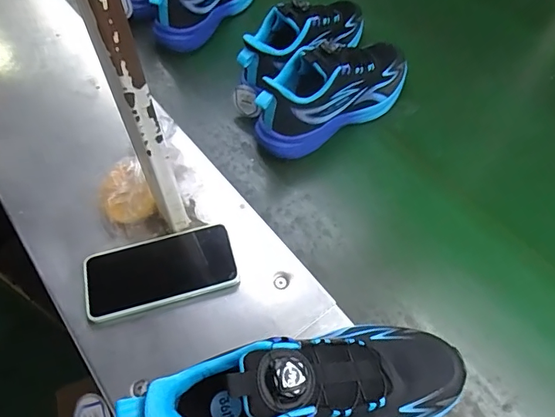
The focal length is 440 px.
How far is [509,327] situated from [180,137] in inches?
17.63

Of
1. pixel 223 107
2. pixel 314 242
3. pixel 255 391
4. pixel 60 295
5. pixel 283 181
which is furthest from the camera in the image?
pixel 223 107

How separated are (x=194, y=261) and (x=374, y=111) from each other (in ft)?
1.108

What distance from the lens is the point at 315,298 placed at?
47.1 cm

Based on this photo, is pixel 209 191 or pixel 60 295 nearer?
pixel 60 295

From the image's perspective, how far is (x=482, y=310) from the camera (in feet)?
1.628

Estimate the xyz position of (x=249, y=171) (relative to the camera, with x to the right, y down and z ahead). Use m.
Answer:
(-0.037, -0.049, 0.588)

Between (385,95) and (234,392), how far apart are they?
0.474 m

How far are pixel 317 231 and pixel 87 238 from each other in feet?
0.887

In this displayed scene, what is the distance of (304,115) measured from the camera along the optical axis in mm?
550

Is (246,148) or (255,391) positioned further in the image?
(246,148)

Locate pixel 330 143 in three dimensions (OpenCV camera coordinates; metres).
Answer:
(0.074, -0.091, 0.613)

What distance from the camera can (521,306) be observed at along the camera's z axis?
49.2 cm

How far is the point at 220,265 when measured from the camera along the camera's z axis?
476 millimetres

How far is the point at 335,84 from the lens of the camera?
0.548 meters

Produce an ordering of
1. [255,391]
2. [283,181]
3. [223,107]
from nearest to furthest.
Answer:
[255,391] → [283,181] → [223,107]

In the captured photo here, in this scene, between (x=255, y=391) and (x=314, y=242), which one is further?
(x=314, y=242)

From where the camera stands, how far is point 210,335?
45.9 cm

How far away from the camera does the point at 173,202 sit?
1.525 feet

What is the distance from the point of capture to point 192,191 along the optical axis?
545 millimetres

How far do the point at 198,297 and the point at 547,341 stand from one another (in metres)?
0.378

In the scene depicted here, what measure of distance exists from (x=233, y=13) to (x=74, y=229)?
0.468m

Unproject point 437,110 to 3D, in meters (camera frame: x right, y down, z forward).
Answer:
(0.235, -0.144, 0.644)
